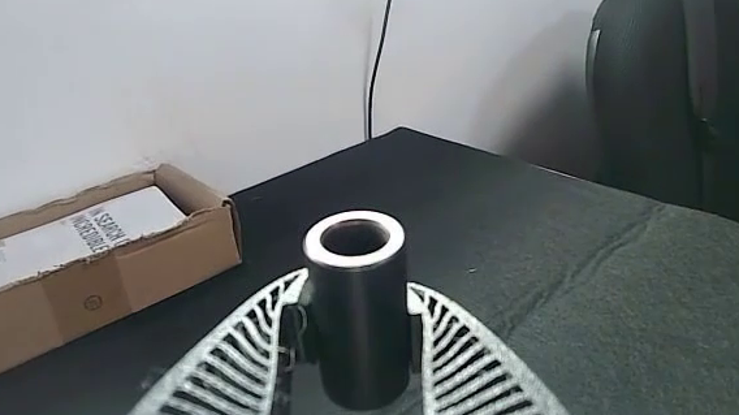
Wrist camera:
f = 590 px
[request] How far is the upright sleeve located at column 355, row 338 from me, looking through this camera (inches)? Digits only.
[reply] 4.6
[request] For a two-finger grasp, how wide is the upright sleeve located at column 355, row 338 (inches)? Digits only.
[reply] 0.9
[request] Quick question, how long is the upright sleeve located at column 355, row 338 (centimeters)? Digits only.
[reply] 4.3
